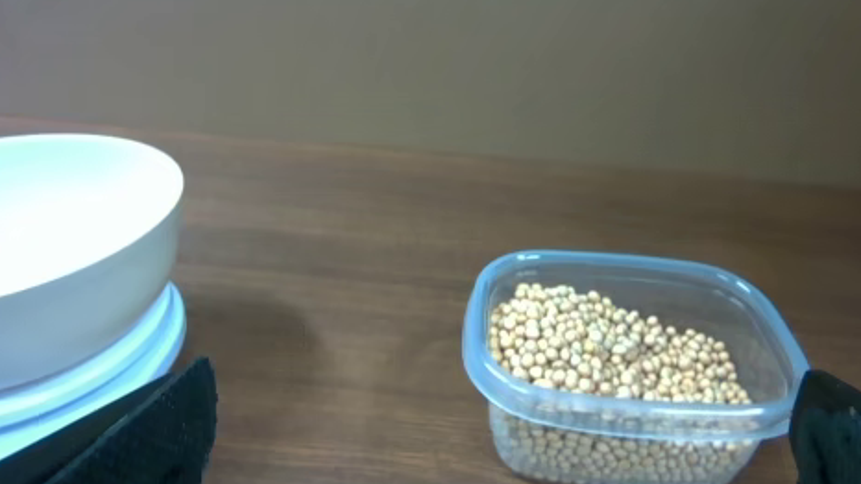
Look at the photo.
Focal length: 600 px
Straight-line range from the fingertips to the container at (673, 446): 8 in.
Projected onto the approach axis, the distance from the fingertips to the bowl at (50, 207) comes to 9 in.
Measured sideways from the fingers, the position of the bowl at (50, 207) is 11 in left.
